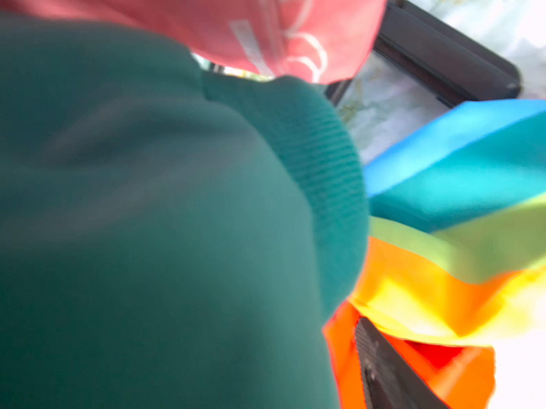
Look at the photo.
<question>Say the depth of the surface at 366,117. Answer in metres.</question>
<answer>0.235 metres.</answer>
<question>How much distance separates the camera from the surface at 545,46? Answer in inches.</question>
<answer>6.2 inches.</answer>
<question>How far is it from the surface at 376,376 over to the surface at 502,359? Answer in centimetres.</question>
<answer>26.6 centimetres.</answer>
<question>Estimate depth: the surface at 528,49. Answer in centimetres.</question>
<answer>16.3 centimetres.</answer>
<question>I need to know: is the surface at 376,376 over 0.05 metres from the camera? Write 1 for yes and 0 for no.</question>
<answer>1</answer>
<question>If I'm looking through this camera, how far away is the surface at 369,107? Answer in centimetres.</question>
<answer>23.1 centimetres.</answer>
